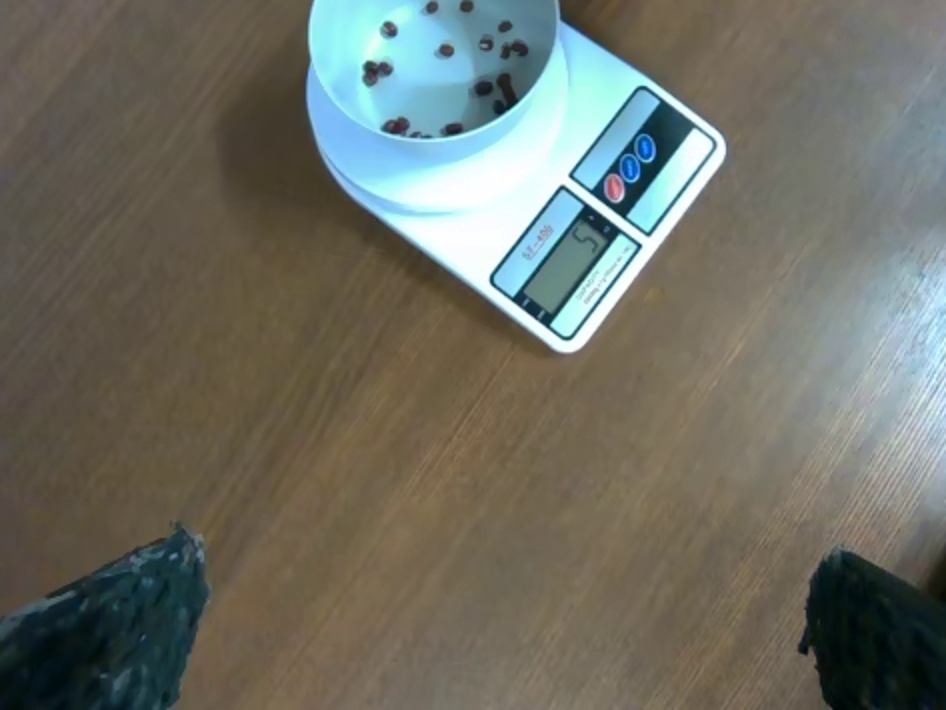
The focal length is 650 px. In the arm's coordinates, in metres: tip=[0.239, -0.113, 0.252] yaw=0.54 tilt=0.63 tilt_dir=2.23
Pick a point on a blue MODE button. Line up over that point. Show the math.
Blue MODE button: at (647, 151)
Spot straight below the gripper: (555, 492)
Gap right in the image ≈ 0.051 m
Gap up in the image ≈ 0.186 m
Image right, in the arm's axes = (cos(yaw), sin(yaw)) = (cos(0.54), sin(0.54)) = (0.858, 0.514)
Image up, in the arm's axes = (-sin(yaw), cos(yaw)) = (-0.514, 0.858)
Move = gap right × image right + gap up × image up = 0.051 × (0.858, 0.514) + 0.186 × (-0.514, 0.858) = (-0.052, 0.186) m
New position = tip + move = (0.239, -0.113) + (-0.052, 0.186) = (0.187, 0.073) m
Length of the move = √((-0.052)² + 0.186²) = 0.193 m
Lined up before the move (within 0.02 m)? 0.193 ≥ 0.02, so no
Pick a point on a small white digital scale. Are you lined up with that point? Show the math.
Small white digital scale: at (585, 183)
Spot straight below the gripper: (555, 492)
Gap right in the image ≈ 0.017 m
Gap up in the image ≈ 0.167 m
Image right, in the arm's axes = (cos(yaw), sin(yaw)) = (cos(0.54), sin(0.54)) = (0.858, 0.514)
Image up, in the arm's axes = (-sin(yaw), cos(yaw)) = (-0.514, 0.858)
Move = gap right × image right + gap up × image up = 0.017 × (0.858, 0.514) + 0.167 × (-0.514, 0.858) = (-0.071, 0.152) m
New position = tip + move = (0.239, -0.113) + (-0.071, 0.152) = (0.168, 0.039) m
Length of the move = √((-0.071)² + 0.152²) = 0.168 m
Lined up (within 0.02 m)? 0.168 ≥ 0.02, so no
